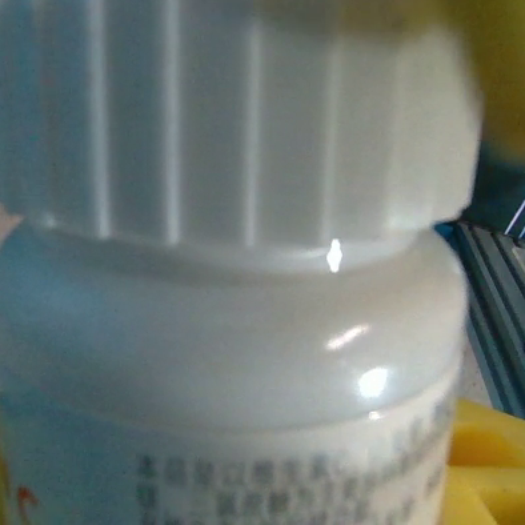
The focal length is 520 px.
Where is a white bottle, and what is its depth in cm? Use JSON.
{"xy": [229, 144], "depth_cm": 4.3}
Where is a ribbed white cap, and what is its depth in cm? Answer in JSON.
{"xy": [253, 104], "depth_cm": 4.2}
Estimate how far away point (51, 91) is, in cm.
4.6
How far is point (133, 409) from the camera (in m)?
0.044
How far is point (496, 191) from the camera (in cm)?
63.4
